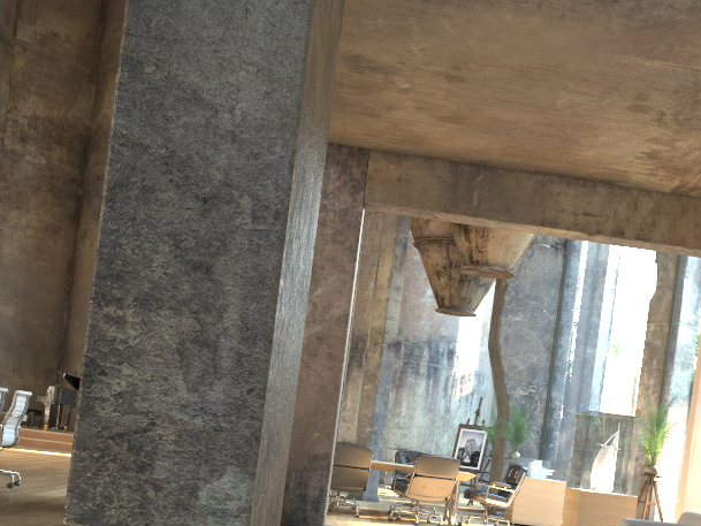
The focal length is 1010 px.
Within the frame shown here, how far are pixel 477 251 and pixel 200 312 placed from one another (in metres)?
12.5

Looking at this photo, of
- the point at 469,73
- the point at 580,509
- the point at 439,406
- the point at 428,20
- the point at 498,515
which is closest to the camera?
the point at 428,20

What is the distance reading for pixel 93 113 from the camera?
2622 cm

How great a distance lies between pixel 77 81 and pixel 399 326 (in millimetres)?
9727

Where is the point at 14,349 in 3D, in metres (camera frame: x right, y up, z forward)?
(-7.81, -2.05, 24.34)

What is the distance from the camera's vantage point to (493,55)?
7.77m

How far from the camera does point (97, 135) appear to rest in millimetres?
25627

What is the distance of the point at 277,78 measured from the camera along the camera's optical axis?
263 cm

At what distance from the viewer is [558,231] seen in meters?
10.5

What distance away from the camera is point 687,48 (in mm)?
7113

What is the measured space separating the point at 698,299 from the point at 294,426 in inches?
681

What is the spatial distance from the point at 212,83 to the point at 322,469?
306 inches

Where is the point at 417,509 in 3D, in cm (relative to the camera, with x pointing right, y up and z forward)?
(82, -304, 1235)

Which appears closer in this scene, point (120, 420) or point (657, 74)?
point (120, 420)

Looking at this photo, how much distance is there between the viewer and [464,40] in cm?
759

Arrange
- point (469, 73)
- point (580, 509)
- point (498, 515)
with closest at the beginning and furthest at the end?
point (469, 73)
point (580, 509)
point (498, 515)

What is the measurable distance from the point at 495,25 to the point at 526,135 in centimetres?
225

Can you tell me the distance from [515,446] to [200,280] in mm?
13843

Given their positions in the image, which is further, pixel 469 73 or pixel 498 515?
pixel 498 515

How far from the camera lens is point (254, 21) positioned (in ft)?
8.70

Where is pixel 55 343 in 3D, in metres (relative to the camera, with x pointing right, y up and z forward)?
(-7.12, -1.99, 25.24)

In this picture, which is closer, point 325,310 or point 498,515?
point 325,310

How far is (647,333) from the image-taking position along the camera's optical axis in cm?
1469
